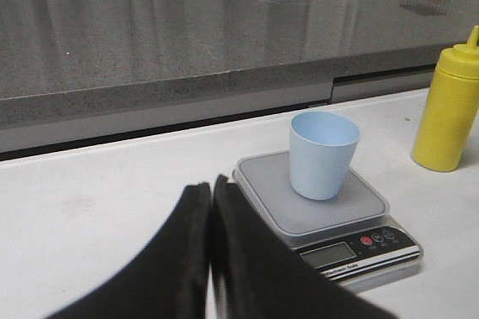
In the image, to move the scale @ column 345, row 235 to the cup, is the direction down or up? Answer: up
Does the cup have a width larger than 5 cm? Answer: yes
